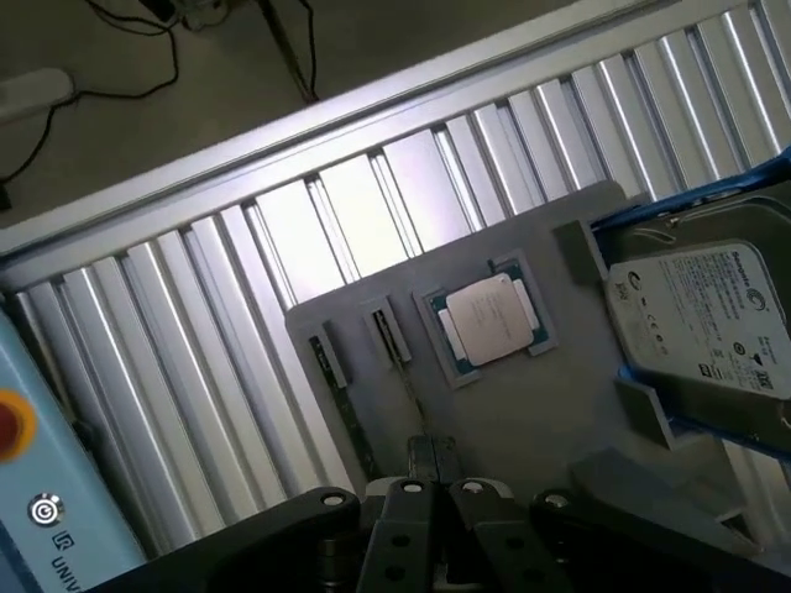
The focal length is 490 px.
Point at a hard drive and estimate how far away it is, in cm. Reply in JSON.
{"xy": [705, 316], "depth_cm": 19.2}
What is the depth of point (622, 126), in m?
0.286
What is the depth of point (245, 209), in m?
0.286
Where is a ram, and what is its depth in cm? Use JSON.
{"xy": [389, 336], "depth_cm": 25.2}
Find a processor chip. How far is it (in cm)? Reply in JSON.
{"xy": [494, 319], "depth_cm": 26.3}
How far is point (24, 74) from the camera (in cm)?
110.4
